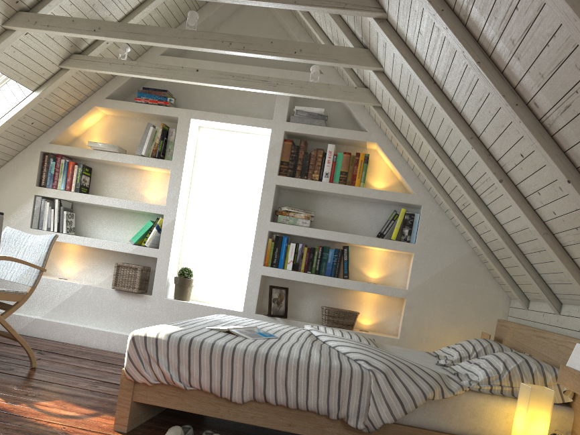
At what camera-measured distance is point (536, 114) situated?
185cm

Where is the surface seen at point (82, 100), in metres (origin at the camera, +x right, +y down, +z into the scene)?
(-1.54, -0.86, 4.53)

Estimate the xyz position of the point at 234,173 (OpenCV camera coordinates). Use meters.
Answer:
(-0.44, -0.33, 4.72)

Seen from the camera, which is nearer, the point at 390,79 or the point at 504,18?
the point at 504,18

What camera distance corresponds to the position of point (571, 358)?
2188 millimetres

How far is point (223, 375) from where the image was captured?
2.31 metres

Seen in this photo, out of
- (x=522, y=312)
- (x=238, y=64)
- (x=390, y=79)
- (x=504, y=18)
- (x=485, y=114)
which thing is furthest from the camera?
(x=238, y=64)

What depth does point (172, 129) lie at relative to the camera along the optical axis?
447 centimetres

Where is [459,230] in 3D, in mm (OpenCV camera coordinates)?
(1152, 95, 4049)

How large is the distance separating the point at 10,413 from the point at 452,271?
2.88 meters

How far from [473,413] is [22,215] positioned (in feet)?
12.1

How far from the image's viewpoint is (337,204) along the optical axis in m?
4.42

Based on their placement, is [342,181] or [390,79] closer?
[390,79]

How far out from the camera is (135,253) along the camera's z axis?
14.4ft

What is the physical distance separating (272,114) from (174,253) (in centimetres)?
126

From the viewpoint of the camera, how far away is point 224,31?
4.69 m

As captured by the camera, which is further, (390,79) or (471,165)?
(390,79)

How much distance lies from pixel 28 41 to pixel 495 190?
280 centimetres

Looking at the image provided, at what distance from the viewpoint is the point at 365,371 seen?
2.27 m

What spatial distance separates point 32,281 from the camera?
334cm

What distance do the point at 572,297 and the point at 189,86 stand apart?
317 cm

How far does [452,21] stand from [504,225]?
52.3 inches

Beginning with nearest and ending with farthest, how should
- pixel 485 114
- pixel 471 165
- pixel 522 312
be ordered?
pixel 485 114 < pixel 471 165 < pixel 522 312
